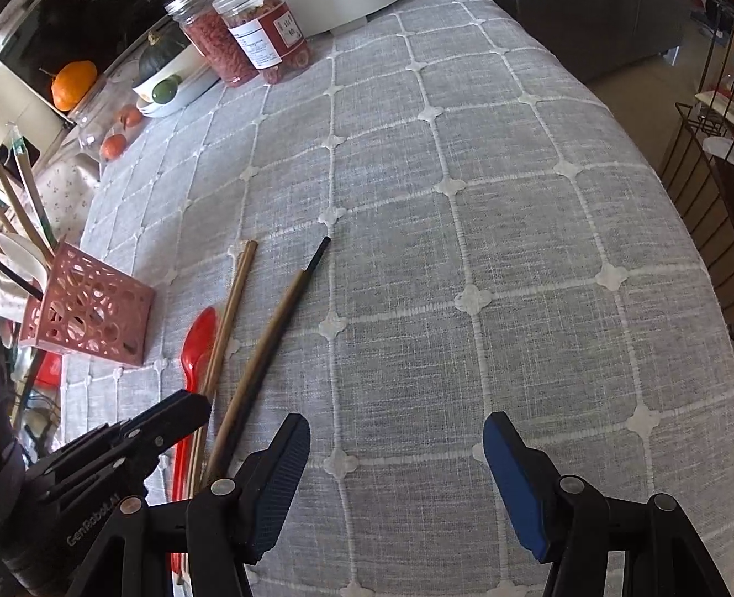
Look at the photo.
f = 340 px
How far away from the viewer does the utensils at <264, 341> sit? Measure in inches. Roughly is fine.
7 inches

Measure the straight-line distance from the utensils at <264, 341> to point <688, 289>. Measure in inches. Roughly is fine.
9 inches

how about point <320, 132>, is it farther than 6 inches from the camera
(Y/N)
Y

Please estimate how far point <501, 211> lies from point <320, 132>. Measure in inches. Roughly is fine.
6 inches

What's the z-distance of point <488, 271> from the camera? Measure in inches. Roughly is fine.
6 inches

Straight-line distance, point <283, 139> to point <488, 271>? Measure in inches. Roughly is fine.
8 inches

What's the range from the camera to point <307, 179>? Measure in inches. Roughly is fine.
9 inches

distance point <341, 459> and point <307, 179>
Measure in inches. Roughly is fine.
7 inches

